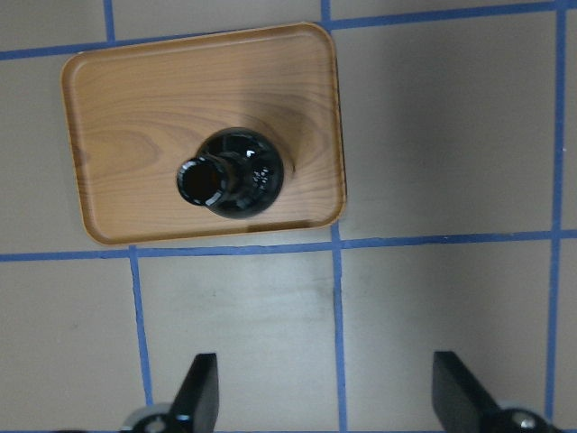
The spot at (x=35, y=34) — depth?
Close to 47.4 centimetres.
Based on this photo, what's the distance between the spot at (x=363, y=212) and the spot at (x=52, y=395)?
Around 46.2 centimetres, point to point.
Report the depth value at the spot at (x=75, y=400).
The camera is 53.7 centimetres from the spot at (x=75, y=400).
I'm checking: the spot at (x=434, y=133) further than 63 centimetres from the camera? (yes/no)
No
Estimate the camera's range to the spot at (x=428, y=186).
46.2 centimetres from the camera.
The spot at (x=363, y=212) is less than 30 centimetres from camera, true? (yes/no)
No
